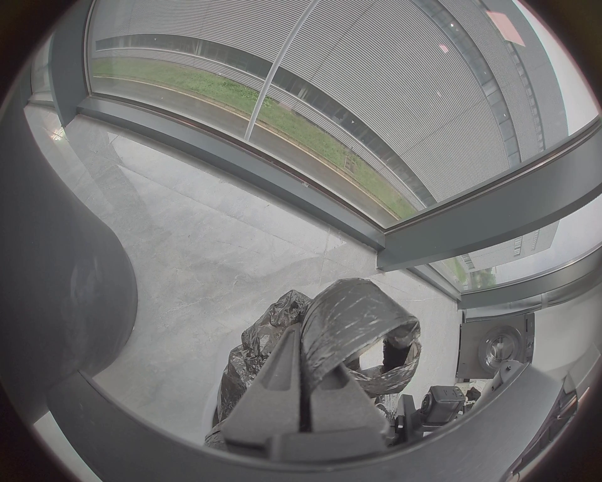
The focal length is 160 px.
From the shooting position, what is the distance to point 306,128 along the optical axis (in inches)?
15.04

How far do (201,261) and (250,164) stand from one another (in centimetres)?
28.9

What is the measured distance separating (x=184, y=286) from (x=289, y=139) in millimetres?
462

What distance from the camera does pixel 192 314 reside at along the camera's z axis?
29.3cm

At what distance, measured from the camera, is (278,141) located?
419 mm

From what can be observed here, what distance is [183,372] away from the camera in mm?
240

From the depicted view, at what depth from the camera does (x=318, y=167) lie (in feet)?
1.553

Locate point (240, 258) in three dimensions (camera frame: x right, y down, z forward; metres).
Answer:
(-0.149, 0.039, 0.384)

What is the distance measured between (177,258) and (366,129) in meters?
0.562

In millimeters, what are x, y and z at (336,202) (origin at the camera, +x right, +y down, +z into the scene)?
(118, -137, 538)

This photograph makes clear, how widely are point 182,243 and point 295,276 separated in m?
0.299

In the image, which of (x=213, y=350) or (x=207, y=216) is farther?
(x=207, y=216)

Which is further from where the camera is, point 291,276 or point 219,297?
point 291,276

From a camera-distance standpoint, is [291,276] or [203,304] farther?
[291,276]

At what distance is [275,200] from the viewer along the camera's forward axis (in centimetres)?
47.6

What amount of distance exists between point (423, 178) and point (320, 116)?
372mm

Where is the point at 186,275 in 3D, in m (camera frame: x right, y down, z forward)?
(-0.255, 0.073, 0.310)

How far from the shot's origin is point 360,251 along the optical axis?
0.599 meters

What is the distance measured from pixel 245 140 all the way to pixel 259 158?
0.234 ft

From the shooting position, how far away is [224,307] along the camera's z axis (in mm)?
332

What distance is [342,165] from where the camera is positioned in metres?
0.459
